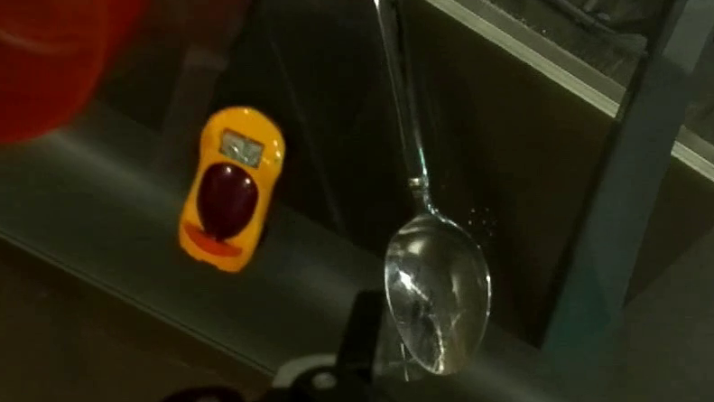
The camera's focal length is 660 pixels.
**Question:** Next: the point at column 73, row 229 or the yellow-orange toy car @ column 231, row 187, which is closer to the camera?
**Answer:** yellow-orange toy car @ column 231, row 187

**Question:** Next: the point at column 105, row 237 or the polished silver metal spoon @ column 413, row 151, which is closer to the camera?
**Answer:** polished silver metal spoon @ column 413, row 151

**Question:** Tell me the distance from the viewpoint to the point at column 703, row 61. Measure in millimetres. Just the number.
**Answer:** 200

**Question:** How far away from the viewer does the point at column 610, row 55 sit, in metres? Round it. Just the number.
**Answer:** 0.21

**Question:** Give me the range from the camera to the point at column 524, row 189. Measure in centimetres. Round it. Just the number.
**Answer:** 24

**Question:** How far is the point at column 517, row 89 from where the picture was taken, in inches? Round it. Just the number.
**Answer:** 9

